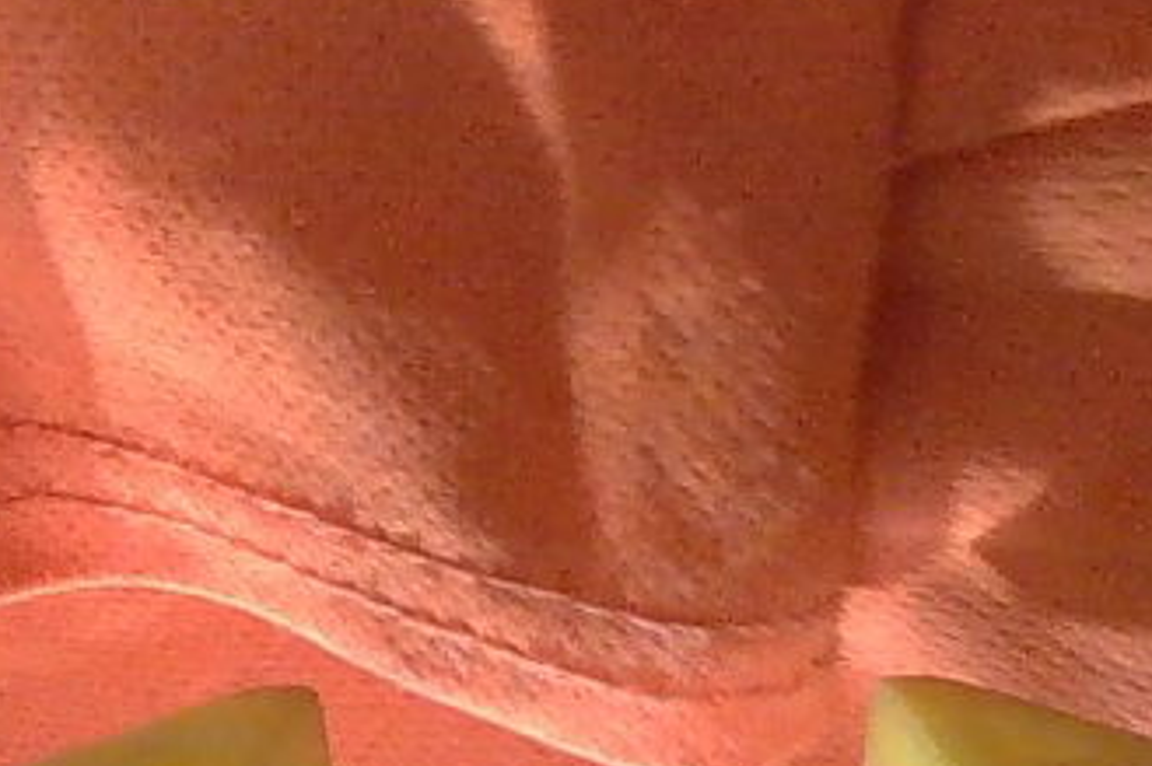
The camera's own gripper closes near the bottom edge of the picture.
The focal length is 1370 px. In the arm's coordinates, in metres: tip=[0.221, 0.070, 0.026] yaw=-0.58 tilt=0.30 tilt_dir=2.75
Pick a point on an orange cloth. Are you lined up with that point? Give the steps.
Orange cloth: pixel (583, 82)
Where the gripper would land: (598, 750)
Error right in the picture ≈ -0.002 m
Error up in the picture ≈ 0.047 m
Picture right, in the arm's axes = (cos(yaw), sin(yaw)) = (cos(-0.58), sin(-0.58)) = (0.836, -0.548)
Picture up, in the arm's axes = (-sin(yaw), cos(yaw)) = (0.548, 0.836)
Move = error right × picture right + error up × picture up = -0.002 × (0.836, -0.548) + 0.047 × (0.548, 0.836) = (0.024, 0.040) m
Goal = tip + move = (0.221, 0.070) + (0.024, 0.040) = (0.245, 0.110) m
Distance to move = √(0.024² + 0.040²) = 0.047 m
Lined up (within 0.02 m)? 0.047 ≥ 0.02, so no
